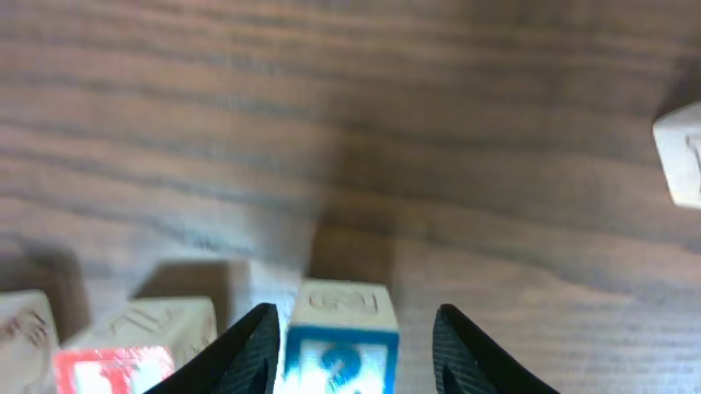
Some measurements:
<question>Quick one: is the pale block at column 677, row 126 leftward of the tool tip? Format: JSON</question>
<answer>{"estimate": false}</answer>
<question>Vertically, in the tool's frame, how far is it from the tool tip's line to the pale block at column 677, row 126? (in mm) Format: JSON Use signs: + is up.</question>
<answer>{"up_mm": 44}</answer>
